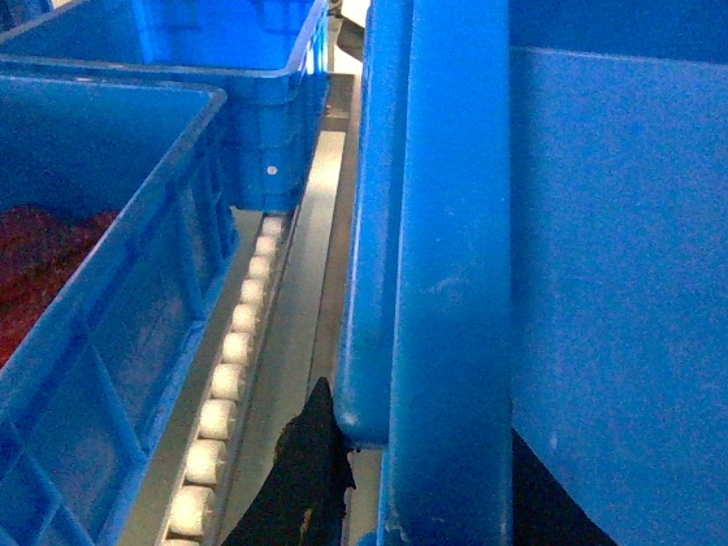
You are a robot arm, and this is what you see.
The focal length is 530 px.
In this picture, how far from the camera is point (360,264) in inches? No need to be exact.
3 inches.
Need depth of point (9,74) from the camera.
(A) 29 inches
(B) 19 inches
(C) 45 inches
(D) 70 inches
(B) 19 inches
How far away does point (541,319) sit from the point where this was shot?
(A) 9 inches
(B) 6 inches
(A) 9 inches
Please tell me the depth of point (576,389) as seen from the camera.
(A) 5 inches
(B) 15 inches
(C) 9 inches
(C) 9 inches
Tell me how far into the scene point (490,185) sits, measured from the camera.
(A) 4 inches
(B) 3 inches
(B) 3 inches
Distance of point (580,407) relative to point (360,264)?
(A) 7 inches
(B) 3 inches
(A) 7 inches
